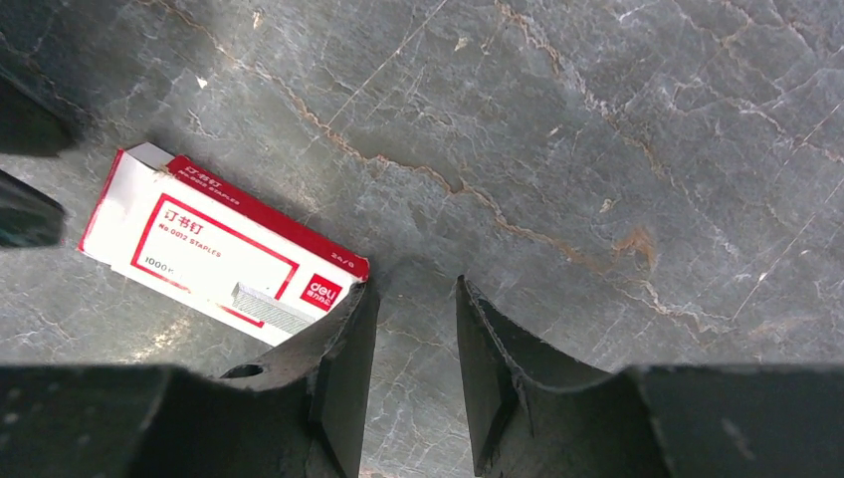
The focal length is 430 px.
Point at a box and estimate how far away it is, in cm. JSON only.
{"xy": [183, 233], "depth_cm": 12.5}
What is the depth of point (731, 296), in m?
0.165
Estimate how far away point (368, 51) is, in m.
0.124
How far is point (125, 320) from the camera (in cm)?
15.1
